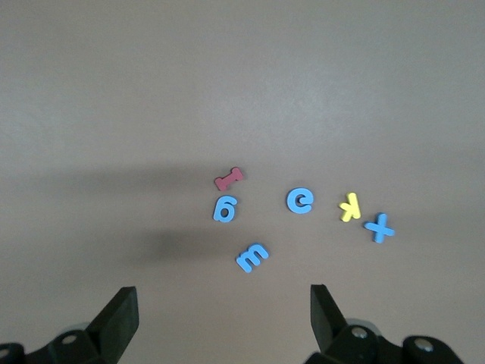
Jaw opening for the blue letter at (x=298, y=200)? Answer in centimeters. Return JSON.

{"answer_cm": 3.2}

